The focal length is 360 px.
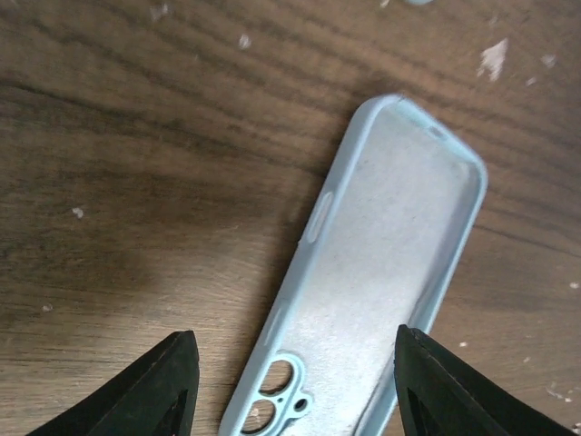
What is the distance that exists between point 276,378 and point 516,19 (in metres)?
0.20

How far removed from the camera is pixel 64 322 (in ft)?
0.35

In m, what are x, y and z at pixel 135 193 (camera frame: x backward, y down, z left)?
(-0.108, -0.008, 0.048)

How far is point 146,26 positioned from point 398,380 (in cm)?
12.0

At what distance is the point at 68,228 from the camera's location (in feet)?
0.33

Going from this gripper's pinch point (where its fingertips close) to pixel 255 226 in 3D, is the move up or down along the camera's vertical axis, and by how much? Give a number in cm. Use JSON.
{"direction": "up", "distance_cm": 3.3}

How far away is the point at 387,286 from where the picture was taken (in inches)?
6.28

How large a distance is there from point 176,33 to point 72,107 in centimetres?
3.7

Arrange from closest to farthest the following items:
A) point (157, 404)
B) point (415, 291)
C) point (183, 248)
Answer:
point (157, 404) → point (183, 248) → point (415, 291)

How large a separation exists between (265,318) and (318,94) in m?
0.09

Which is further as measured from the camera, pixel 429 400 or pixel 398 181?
pixel 398 181

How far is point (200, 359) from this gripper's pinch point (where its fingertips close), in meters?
0.05

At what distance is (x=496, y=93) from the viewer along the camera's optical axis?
0.17 metres

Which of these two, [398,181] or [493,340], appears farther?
[493,340]

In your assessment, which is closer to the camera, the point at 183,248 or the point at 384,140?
the point at 183,248

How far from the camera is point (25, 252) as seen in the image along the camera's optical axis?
0.10 m

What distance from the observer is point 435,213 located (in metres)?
0.17

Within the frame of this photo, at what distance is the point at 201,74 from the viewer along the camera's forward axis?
11.0 centimetres

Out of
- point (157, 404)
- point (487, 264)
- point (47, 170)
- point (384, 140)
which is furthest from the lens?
point (487, 264)

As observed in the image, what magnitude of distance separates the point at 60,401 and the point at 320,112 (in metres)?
0.13

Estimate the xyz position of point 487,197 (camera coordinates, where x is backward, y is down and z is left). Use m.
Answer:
(-0.180, -0.012, -0.098)

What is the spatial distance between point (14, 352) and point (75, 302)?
2.1 cm

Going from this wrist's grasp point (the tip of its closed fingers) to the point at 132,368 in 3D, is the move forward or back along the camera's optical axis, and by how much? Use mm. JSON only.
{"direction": "back", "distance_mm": 25}

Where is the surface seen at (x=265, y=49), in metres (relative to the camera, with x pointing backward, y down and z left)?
(-0.117, -0.057, 0.009)

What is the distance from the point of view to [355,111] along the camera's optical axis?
0.14m

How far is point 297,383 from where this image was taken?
0.15 meters

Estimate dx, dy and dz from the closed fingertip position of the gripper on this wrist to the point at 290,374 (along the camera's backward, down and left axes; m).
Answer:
(-0.051, 0.029, 0.002)
